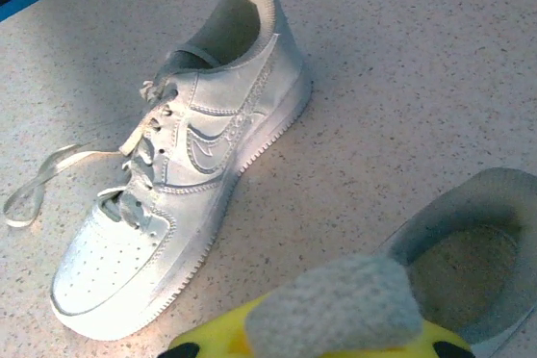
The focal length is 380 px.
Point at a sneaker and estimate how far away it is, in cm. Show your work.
Pixel: (232, 88)
Opposite edges: (71, 329), (281, 9)
Apparent span = √((281 − 71)² + (329 − 9)²) = 383 px
Physical span ≈ 26.8 cm
Depth = focal length × physical span ÷ apparent span = 380 × 26.8 ÷ 383 = 26.6 cm
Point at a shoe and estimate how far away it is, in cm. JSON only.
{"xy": [482, 253], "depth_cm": 25.5}
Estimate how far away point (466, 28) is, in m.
0.362
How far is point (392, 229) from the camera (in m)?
0.283
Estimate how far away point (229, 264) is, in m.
0.294
